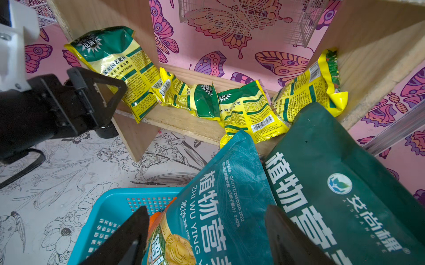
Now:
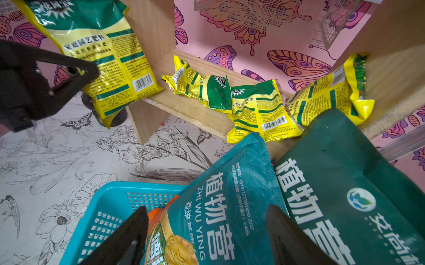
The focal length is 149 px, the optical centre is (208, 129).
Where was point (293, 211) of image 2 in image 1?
[281, 200]
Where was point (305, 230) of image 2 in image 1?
[292, 218]
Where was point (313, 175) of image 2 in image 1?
[298, 165]
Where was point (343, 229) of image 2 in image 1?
[325, 212]
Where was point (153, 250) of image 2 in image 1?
[154, 251]
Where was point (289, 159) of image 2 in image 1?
[277, 153]
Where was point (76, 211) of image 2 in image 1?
[79, 222]
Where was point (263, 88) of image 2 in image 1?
[248, 90]
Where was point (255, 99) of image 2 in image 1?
[242, 102]
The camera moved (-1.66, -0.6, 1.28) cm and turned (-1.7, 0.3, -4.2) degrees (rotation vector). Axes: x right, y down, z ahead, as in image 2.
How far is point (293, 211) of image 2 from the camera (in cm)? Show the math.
Same point in image 1: (281, 200)
Lens distortion: small, but non-square pixels can throw off triangulation
Estimated depth ≈ 17.8 cm
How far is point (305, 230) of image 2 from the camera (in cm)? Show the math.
Same point in image 1: (292, 218)
Lens distortion: small, but non-square pixels can throw off triangulation
Estimated depth ≈ 16.2 cm
